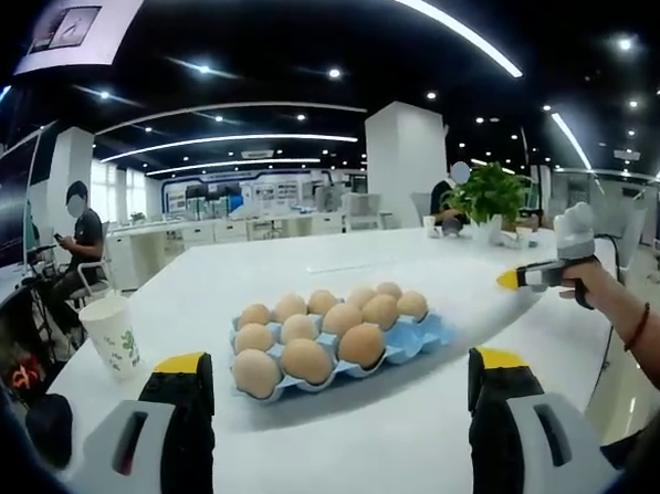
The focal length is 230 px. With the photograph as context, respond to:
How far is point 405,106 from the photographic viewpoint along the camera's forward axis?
324.3 cm

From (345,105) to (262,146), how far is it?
249.9 cm

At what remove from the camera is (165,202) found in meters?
5.153

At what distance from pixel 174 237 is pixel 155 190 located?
345.3 centimetres

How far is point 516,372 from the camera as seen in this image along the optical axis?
0.062 metres

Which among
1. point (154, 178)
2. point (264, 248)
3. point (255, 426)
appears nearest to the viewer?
point (255, 426)

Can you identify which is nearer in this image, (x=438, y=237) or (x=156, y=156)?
(x=438, y=237)

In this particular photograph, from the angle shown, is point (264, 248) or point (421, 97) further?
point (421, 97)

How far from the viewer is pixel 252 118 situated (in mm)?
4146

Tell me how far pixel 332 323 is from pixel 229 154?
20.372ft

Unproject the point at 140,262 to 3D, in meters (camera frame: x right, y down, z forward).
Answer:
(-2.536, 0.215, 2.381)

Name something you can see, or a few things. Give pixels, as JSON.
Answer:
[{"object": "blue moulded egg tray", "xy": [420, 332]}]

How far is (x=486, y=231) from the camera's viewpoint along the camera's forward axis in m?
0.799

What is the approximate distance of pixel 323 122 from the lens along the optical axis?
4.657 meters

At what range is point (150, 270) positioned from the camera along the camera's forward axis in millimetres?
2653

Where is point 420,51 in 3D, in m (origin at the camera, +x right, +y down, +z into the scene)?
(1.125, -2.465, 2.011)

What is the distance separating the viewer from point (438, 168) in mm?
3608

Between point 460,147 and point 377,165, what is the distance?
2.791 metres
